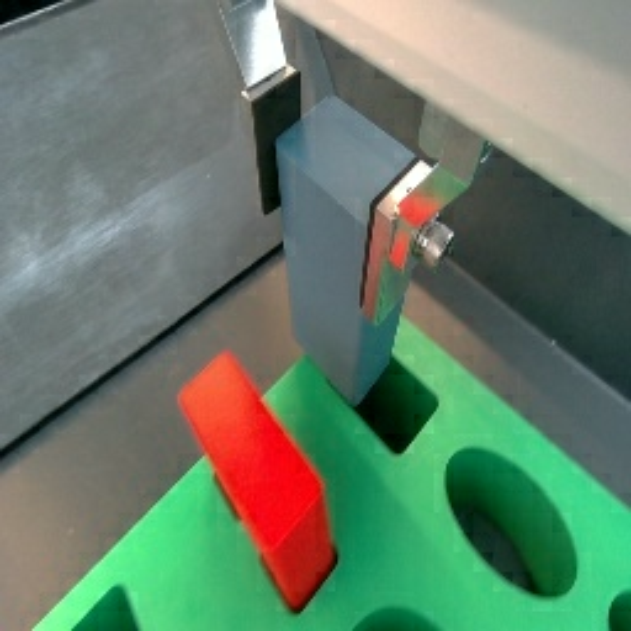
Along the viewing direction, how far away is the spot at x=230, y=166 (cm)?
33.4 cm
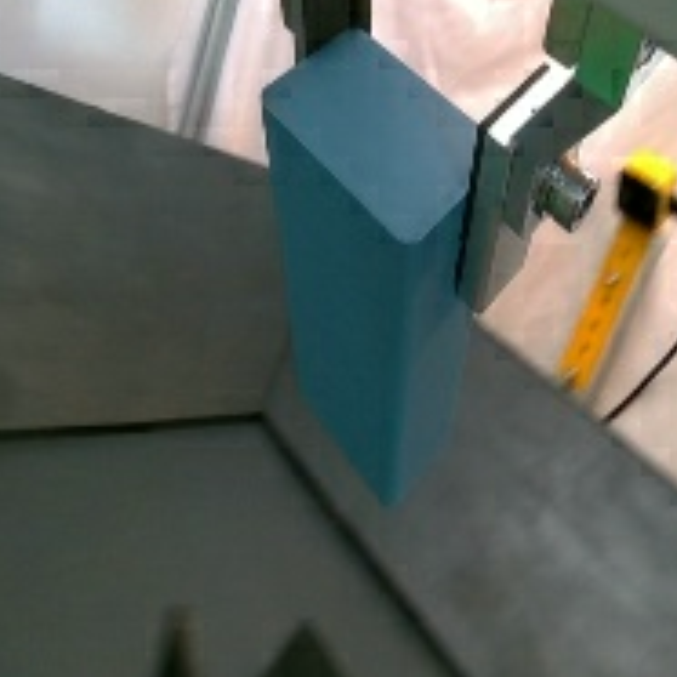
Along the viewing direction, how far away is the spot at x=285, y=391 (cm)?
57.5 cm
